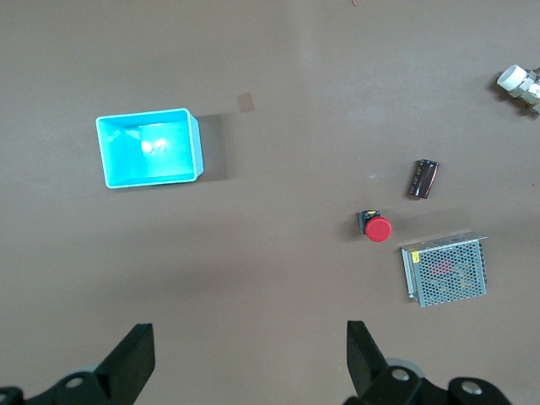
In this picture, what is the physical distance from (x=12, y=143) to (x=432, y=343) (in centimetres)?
83.4

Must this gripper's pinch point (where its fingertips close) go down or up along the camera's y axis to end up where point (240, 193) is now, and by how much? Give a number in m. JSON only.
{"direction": "up", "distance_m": 0.084}

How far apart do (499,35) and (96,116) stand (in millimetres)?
671

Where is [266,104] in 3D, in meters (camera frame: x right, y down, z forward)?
(-0.011, -0.169, 0.543)

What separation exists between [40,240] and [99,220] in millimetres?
121

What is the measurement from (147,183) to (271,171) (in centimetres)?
20.1

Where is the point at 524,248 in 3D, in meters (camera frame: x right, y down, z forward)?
(0.436, 0.073, 0.561)

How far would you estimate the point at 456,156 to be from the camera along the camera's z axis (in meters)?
0.54

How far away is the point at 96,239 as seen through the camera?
1.941 ft

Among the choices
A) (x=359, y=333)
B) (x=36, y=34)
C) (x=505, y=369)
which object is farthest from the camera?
(x=505, y=369)

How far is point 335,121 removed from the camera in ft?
1.78

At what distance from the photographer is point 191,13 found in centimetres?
52.6

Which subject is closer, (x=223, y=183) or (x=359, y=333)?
(x=359, y=333)

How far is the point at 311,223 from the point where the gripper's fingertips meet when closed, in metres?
0.41

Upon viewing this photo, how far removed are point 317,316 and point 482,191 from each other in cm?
35.8

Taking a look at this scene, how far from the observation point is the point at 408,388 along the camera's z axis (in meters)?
0.10

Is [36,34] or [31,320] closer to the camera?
[36,34]

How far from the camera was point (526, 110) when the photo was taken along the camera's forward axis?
1.729 ft

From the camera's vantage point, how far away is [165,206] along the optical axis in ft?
1.89

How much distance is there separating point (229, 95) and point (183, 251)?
0.28m

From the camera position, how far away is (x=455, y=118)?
0.53 meters

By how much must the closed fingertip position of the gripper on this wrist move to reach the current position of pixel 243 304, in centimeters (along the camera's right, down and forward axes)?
(-4.3, 11.7, 43.4)

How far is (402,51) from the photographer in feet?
1.71

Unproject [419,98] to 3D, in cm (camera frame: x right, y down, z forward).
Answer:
(24.0, -17.6, 53.1)

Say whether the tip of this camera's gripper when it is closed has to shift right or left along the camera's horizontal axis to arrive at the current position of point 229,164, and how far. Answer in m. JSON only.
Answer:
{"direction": "left", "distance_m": 0.064}

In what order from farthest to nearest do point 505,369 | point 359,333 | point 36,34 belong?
1. point 505,369
2. point 36,34
3. point 359,333

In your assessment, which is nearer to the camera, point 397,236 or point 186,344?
point 397,236
